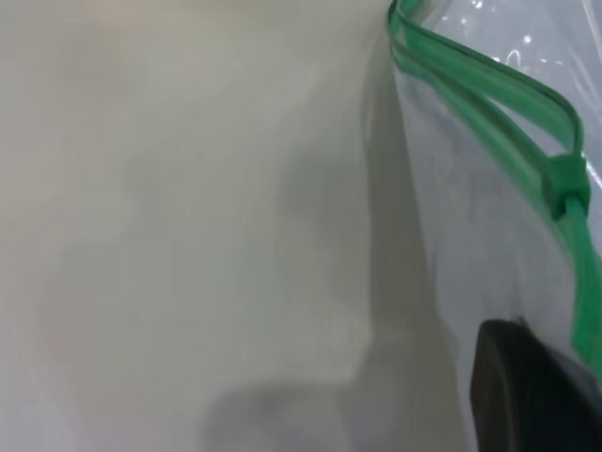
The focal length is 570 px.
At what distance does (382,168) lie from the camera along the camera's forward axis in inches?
10.39

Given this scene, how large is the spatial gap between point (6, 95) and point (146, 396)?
0.15 m

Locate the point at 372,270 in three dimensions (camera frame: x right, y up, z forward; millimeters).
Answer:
(28, -16, 249)

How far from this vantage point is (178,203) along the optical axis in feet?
0.84

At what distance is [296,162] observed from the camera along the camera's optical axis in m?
0.26

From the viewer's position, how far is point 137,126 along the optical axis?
266mm

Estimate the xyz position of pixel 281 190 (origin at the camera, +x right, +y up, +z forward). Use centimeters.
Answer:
(-1.2, 1.9, 25.9)

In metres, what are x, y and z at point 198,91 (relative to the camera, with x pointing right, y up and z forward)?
(-0.051, 0.066, 0.272)

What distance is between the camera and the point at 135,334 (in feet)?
0.78

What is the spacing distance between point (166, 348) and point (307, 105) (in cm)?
12.7

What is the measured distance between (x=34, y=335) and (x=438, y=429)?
0.17m

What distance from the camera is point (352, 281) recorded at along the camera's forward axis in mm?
247

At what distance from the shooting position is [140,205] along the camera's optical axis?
25.5 cm

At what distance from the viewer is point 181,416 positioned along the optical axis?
0.22 metres

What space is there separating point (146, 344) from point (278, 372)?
55mm

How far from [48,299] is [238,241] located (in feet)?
0.27

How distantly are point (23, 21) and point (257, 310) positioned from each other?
0.605 ft

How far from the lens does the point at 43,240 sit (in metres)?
0.25
